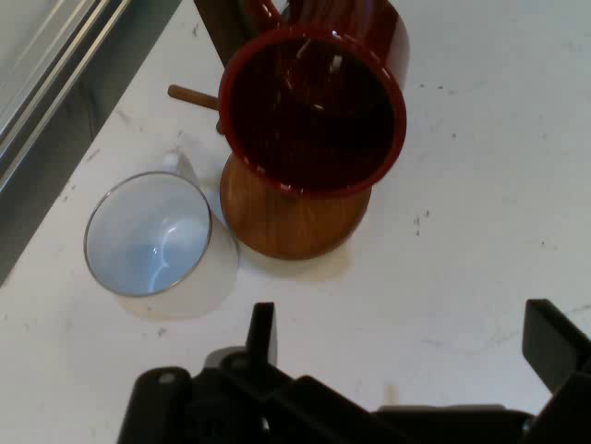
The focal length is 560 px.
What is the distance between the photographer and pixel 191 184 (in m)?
0.456

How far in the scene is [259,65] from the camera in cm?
30.6

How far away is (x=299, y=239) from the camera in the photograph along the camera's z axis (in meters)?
0.513

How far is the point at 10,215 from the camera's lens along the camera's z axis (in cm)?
69.8

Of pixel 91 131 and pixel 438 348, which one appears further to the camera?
pixel 91 131

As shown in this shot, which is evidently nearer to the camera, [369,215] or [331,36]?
[331,36]

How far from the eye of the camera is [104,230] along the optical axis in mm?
476

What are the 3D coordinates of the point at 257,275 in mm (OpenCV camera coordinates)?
(-36, 50, 522)

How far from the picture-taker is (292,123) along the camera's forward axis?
1.168ft

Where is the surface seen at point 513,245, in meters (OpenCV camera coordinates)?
(0.188, 0.021, 0.485)

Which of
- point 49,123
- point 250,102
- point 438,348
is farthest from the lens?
point 49,123

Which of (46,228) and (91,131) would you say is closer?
(46,228)

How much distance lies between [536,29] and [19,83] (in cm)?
57.0

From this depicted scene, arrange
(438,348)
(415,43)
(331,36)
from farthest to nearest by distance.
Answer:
1. (415,43)
2. (438,348)
3. (331,36)

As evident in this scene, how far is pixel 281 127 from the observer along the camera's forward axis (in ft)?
1.140

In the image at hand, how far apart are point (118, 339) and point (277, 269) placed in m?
0.163

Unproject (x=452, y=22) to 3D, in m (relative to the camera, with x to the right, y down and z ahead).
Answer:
(0.161, -0.204, 0.579)

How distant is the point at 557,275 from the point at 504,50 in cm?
23.1

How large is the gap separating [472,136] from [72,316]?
0.419 m

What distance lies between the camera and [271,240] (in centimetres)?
51.7

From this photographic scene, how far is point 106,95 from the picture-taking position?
0.884 meters

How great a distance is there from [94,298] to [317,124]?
12.20 inches

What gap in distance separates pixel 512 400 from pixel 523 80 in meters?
0.296
